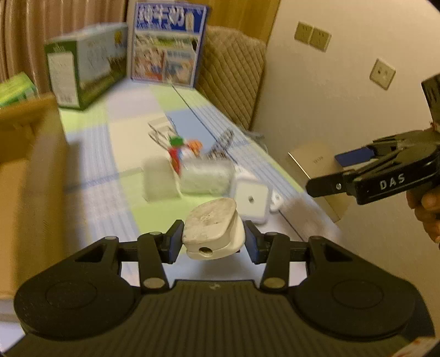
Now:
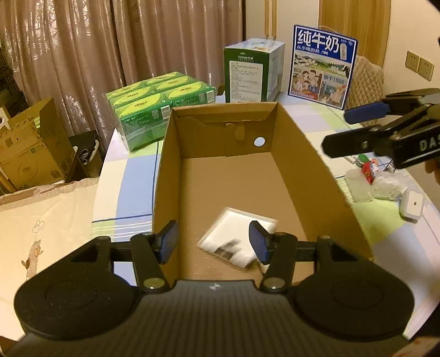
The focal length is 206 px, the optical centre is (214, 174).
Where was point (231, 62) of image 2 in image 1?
[49, 55]
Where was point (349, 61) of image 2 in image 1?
[197, 32]
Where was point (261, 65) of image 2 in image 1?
[71, 54]
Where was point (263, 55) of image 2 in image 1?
[72, 43]
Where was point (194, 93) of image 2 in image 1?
[15, 96]
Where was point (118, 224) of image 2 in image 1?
out of view
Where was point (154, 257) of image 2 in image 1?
on the gripper
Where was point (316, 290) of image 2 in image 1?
on the gripper
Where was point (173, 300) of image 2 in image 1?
on the gripper
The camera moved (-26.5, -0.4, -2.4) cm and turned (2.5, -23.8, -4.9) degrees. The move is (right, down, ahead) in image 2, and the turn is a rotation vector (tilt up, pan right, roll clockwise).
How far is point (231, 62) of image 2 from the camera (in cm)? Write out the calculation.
In image 1: (49, 55)
Lens distortion: too large to triangulate
Depth by eye ≈ 49.0 cm
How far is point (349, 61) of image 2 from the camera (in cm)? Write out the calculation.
In image 1: (197, 32)
Lens distortion: too large to triangulate
Depth by eye ≈ 50.0 cm
